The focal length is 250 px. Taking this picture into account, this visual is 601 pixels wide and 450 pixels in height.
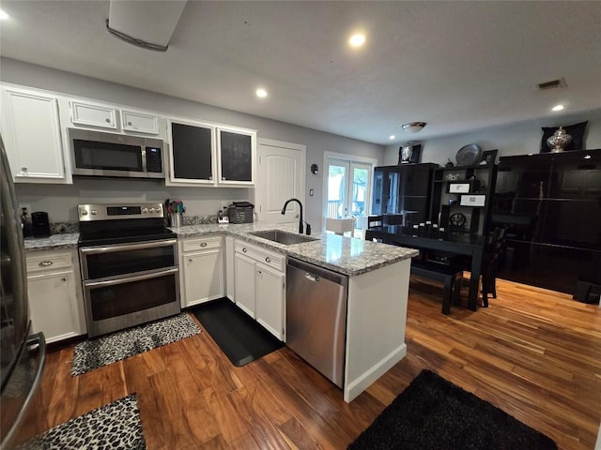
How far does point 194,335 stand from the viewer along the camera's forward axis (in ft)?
7.69

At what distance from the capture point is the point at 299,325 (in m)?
1.92

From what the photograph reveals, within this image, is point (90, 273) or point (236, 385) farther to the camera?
point (90, 273)

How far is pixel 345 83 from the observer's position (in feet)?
8.36

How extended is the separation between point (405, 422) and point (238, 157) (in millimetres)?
3033

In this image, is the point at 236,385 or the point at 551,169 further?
the point at 551,169

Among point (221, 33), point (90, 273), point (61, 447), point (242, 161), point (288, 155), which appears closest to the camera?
point (61, 447)

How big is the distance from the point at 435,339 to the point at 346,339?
1284 mm

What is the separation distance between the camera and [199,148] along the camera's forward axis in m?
2.89

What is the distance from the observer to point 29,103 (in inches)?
81.0

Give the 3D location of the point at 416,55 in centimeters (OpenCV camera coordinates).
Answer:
(93, -137, 199)

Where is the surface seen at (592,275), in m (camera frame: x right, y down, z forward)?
(3.80, 0.66, 3.22)

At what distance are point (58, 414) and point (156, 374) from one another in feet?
1.72

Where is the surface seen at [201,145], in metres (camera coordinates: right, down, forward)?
(-1.16, -0.93, 2.89)

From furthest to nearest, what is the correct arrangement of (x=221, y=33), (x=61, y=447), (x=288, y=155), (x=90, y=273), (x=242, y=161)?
1. (x=288, y=155)
2. (x=242, y=161)
3. (x=90, y=273)
4. (x=221, y=33)
5. (x=61, y=447)

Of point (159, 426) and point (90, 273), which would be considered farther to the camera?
point (90, 273)

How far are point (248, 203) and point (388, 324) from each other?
7.75ft

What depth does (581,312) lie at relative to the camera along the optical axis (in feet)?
9.59

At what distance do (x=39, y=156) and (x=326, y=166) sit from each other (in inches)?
150

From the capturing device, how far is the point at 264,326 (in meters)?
2.31

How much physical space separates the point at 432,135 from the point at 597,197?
250 cm

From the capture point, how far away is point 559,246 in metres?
3.45

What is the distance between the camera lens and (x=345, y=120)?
12.6 ft
